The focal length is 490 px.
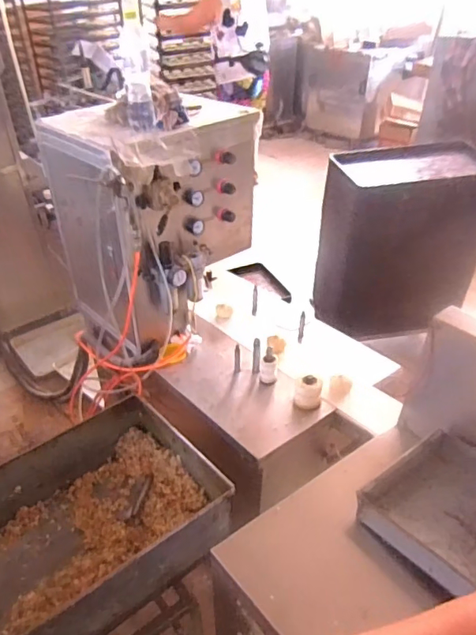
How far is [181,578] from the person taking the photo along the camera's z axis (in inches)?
41.88

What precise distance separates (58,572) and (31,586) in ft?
0.22

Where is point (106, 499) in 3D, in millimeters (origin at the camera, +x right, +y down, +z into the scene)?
(-355, 490, 1248)

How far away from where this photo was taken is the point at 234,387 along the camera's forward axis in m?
1.41

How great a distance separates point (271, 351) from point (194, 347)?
0.27m

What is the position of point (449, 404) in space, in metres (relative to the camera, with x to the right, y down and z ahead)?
(0.340, 0.146, 0.834)

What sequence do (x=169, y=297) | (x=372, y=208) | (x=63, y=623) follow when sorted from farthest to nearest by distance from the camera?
(x=372, y=208) > (x=169, y=297) > (x=63, y=623)

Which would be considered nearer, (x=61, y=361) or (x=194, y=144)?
(x=194, y=144)

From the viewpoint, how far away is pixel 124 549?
112.5cm

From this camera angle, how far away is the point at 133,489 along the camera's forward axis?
49.26 inches

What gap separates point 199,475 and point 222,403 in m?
0.22

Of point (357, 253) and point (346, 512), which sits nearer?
point (346, 512)

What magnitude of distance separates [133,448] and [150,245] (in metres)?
0.56

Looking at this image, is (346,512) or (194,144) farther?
(194,144)

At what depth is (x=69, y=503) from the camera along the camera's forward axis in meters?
1.26

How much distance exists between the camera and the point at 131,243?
1199 mm

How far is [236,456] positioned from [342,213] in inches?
55.83

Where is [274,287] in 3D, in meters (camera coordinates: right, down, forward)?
(0.201, -0.163, 2.979)

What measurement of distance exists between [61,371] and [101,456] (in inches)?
57.36

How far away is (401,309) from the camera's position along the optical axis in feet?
7.51

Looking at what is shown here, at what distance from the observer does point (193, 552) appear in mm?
1044

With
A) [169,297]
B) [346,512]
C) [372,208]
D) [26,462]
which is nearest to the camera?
[346,512]

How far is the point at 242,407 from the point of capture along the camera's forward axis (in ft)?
4.37
